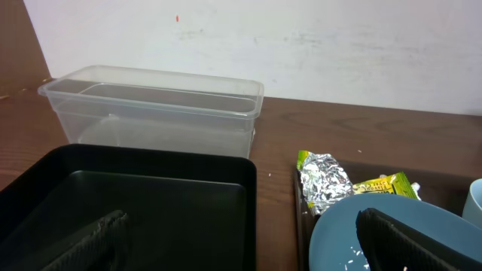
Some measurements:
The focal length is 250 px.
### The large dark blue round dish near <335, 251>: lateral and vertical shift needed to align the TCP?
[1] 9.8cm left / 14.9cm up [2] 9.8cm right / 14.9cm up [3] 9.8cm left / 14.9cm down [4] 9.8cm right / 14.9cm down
4

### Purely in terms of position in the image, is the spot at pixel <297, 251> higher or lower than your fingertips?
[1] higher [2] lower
2

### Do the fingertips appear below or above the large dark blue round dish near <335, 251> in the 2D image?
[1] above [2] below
1

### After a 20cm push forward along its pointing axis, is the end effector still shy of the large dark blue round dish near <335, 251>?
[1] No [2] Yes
1

